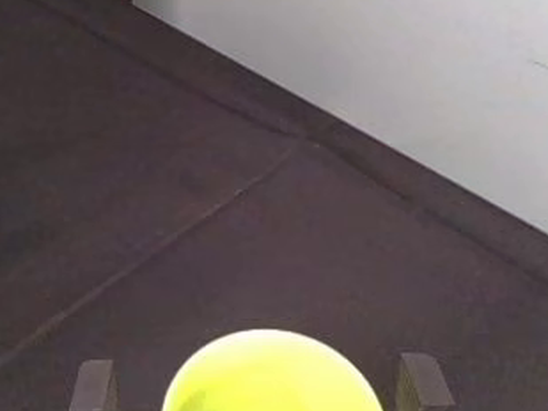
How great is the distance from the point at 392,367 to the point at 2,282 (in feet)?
0.656

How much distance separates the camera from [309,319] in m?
0.357

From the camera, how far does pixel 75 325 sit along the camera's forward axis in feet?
1.119

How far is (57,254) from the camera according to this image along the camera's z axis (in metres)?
0.372

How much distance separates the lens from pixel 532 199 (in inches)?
28.20

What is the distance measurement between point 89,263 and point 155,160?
0.299 feet

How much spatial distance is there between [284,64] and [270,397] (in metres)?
0.665

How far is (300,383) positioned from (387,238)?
168mm

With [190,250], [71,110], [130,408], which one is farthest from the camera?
[71,110]

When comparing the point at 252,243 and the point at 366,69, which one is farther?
the point at 366,69

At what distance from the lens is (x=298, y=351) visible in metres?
0.244

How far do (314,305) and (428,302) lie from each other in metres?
0.059

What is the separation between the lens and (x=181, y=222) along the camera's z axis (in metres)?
0.398

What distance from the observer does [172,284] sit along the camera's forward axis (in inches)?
14.39

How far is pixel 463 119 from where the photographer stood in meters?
0.728

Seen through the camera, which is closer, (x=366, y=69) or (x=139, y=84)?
(x=139, y=84)

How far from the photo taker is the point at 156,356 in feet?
1.091

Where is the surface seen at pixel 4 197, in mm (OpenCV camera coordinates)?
(-158, -4, 399)

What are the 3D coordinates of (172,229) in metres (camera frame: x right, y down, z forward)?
(-0.057, 0.013, 0.393)

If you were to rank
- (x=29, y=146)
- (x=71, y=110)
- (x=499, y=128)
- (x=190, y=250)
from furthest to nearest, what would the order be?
1. (x=499, y=128)
2. (x=71, y=110)
3. (x=29, y=146)
4. (x=190, y=250)

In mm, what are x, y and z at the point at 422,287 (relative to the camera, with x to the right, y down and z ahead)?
(77, 43, 379)

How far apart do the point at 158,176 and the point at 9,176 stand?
9.1 cm

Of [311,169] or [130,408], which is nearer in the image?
[130,408]
